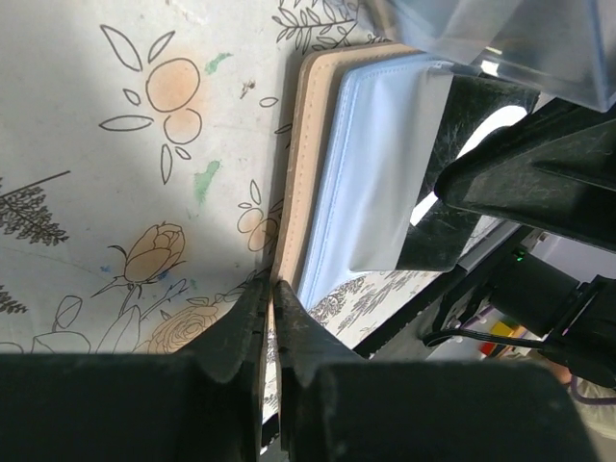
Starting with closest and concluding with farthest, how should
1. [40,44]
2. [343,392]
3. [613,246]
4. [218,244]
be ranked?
[343,392] → [40,44] → [218,244] → [613,246]

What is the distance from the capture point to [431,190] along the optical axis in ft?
0.59

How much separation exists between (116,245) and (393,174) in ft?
0.33

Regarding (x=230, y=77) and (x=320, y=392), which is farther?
(x=230, y=77)

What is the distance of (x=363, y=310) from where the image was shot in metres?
0.24

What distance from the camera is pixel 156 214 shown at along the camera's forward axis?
100mm

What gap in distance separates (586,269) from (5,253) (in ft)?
1.72

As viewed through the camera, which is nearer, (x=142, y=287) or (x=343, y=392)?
(x=343, y=392)

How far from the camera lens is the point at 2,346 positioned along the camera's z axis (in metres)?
0.09

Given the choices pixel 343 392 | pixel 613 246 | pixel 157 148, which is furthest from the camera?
pixel 613 246

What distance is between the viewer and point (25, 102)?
0.223 feet

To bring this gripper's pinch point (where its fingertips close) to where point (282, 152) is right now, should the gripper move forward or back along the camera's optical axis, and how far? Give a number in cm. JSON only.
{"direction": "back", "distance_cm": 2.7}

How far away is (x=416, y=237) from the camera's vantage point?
0.630ft

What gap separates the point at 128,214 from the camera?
0.10 m

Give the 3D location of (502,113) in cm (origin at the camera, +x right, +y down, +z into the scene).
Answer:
(8.5, -5.2, 18.8)

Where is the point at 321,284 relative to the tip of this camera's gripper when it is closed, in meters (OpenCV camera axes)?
(0.019, 0.001, 0.015)

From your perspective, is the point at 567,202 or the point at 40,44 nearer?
the point at 40,44

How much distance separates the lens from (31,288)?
0.283 feet

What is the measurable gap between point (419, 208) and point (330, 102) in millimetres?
81

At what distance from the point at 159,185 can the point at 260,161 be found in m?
0.03

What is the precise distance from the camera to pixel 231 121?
0.337 ft

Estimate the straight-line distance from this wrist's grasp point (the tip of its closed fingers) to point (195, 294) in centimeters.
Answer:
3.0

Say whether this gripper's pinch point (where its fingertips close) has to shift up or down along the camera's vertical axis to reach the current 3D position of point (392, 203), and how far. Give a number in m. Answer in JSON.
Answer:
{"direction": "up", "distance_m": 0.031}

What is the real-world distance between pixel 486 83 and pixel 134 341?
0.16 meters

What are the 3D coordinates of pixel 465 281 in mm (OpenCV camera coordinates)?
(134, 43, 365)

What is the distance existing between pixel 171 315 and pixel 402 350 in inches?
10.54

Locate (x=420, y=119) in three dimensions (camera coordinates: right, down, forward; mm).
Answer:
(40, -40, 152)
